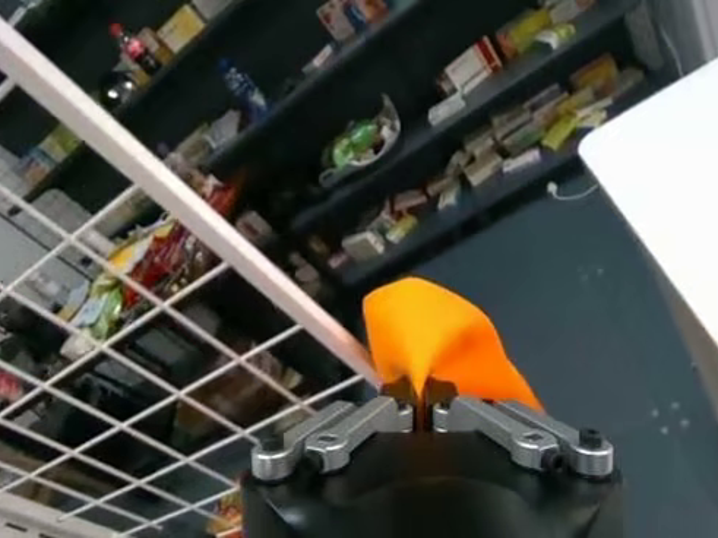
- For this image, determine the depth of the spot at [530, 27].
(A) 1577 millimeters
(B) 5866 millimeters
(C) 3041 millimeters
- (A)
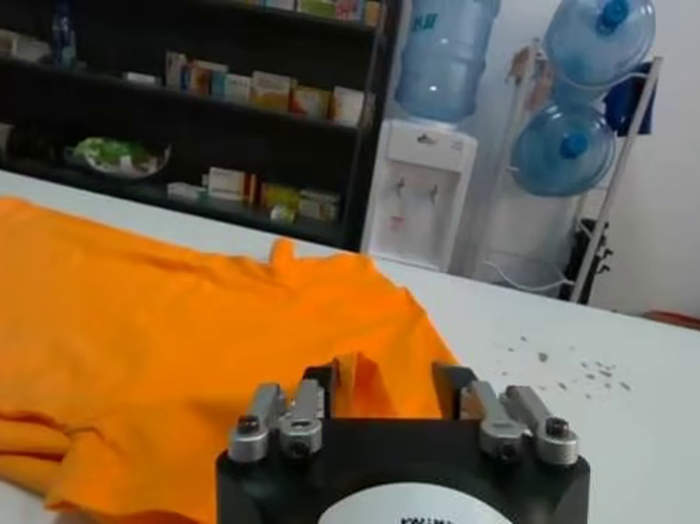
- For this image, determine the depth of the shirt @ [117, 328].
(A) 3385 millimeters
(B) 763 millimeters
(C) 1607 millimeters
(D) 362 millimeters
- (D)
